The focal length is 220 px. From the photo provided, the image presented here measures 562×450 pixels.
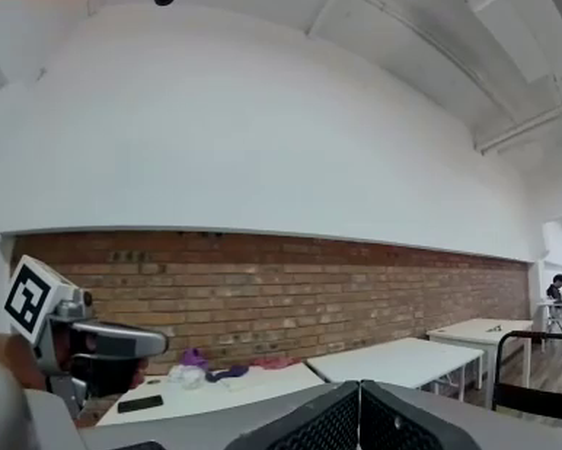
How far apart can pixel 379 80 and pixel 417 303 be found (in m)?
1.908

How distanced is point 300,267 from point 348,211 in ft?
1.381

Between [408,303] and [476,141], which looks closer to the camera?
[408,303]

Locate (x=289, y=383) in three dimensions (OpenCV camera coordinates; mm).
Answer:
(-7, 620, 745)

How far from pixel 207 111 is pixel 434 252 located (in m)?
1.860

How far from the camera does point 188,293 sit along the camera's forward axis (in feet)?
3.499

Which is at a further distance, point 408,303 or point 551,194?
point 551,194

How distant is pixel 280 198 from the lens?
1162 millimetres

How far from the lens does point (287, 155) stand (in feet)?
4.083

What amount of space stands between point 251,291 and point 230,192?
0.495m

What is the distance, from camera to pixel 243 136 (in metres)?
1.218

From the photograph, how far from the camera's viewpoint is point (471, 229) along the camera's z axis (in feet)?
4.959

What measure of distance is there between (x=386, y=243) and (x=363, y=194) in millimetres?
353

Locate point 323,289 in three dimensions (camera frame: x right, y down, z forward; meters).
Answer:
(0.236, 0.365, 1.212)

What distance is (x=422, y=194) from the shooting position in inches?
56.74

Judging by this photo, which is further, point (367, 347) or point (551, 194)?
point (551, 194)

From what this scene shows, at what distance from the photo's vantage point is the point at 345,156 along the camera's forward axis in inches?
52.87

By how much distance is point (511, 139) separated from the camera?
1.609 m

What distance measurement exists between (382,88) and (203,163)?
5.097ft

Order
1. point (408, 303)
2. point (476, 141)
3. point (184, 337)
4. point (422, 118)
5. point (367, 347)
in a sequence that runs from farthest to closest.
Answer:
point (476, 141) → point (422, 118) → point (408, 303) → point (367, 347) → point (184, 337)

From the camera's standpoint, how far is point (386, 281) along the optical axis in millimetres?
1318

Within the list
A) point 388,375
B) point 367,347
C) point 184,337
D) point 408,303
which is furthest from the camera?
point 408,303

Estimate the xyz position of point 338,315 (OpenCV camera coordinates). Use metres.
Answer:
(0.318, 0.526, 1.181)
